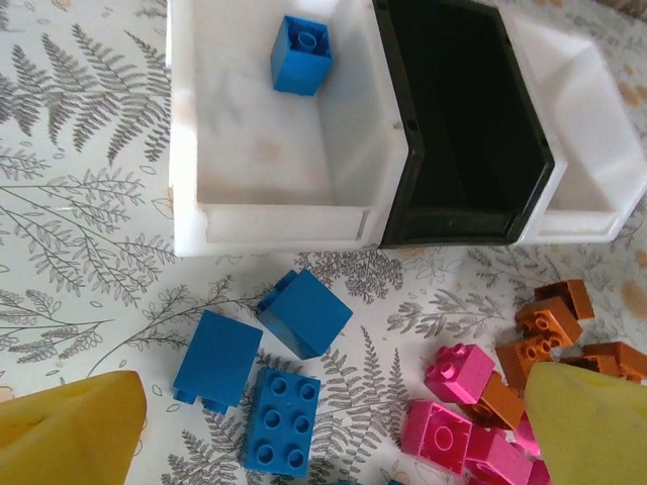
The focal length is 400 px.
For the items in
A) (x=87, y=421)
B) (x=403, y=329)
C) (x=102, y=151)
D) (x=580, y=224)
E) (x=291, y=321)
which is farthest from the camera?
(x=580, y=224)

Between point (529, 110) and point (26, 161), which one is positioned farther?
point (529, 110)

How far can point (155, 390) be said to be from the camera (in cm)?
20.1

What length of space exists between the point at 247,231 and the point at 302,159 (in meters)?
0.093

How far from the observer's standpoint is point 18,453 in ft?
0.198

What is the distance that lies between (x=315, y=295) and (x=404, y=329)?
0.084 m

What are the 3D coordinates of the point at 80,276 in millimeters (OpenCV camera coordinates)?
(-130, 17, 205)

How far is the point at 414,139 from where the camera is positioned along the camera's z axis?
8.79 inches

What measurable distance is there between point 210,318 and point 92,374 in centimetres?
6.5

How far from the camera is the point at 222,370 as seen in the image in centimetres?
18.8

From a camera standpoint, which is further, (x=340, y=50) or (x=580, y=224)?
(x=580, y=224)

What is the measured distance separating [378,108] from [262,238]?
0.103 m

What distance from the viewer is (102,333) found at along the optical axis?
20.1 cm

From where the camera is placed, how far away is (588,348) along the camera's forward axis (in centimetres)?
32.4

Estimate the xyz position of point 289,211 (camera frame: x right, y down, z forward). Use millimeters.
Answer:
(-21, -17, 218)

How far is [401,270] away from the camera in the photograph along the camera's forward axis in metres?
0.286

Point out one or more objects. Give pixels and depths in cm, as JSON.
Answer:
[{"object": "black tray", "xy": [445, 167], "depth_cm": 33.4}, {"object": "table", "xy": [91, 273], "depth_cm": 20.8}]

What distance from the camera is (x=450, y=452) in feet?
0.750
